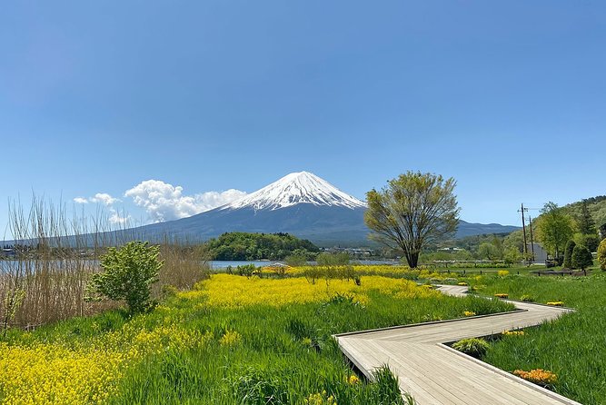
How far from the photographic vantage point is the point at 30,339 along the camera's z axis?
7.75 metres

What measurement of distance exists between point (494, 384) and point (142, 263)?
9.28m

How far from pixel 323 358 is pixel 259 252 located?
159 ft

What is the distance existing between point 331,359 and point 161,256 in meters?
15.3

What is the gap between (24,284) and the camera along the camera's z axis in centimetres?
942

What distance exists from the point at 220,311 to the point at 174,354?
14.4 ft

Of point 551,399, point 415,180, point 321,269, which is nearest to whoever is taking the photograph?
point 551,399

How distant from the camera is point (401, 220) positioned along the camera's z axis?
34375 mm

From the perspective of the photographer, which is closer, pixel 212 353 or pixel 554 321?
pixel 212 353

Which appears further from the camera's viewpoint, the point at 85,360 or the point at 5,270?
the point at 5,270

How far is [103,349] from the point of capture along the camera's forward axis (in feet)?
22.0

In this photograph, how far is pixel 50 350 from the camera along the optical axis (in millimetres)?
6504

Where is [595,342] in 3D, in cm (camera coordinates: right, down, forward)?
(469, 225, 606)

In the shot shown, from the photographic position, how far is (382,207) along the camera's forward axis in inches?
1363

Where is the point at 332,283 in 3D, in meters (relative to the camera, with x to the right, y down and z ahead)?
(1.30, 3.53, 16.42)

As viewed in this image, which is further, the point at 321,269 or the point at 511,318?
the point at 321,269

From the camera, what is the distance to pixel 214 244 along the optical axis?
5269cm

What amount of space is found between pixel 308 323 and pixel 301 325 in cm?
20

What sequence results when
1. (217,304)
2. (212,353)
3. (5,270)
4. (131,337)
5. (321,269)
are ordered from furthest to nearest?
(321,269) > (217,304) > (5,270) > (131,337) > (212,353)

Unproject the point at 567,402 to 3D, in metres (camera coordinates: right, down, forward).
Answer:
(2.68, 2.03, 3.83)

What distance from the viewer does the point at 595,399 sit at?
4109 millimetres

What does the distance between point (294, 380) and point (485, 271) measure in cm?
2904

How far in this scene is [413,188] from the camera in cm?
3375
